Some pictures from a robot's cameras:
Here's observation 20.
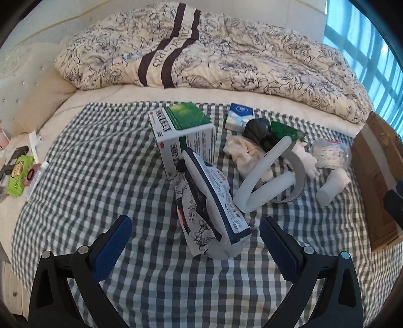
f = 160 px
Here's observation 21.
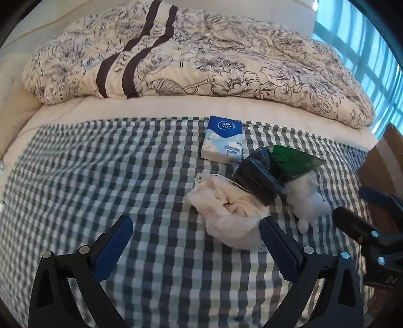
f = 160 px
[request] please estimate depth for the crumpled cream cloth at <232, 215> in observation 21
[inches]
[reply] 5.4 in.
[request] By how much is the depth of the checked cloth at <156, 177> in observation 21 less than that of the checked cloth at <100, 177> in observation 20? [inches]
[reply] 2.0 in.
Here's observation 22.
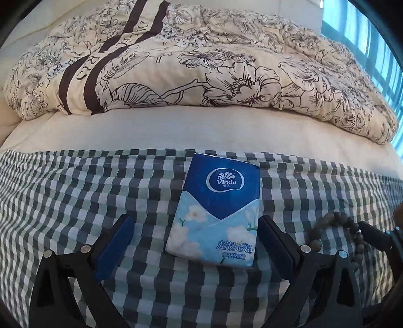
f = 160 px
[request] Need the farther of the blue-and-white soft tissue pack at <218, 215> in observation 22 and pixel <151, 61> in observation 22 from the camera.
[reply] Pixel <151, 61> in observation 22.
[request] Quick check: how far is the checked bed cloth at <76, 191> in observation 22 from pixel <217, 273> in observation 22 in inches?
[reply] 5.5 in.
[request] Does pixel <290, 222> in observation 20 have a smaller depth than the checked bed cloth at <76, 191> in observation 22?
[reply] No.
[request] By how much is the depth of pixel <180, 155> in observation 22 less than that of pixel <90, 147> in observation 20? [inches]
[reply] 5.3 in.
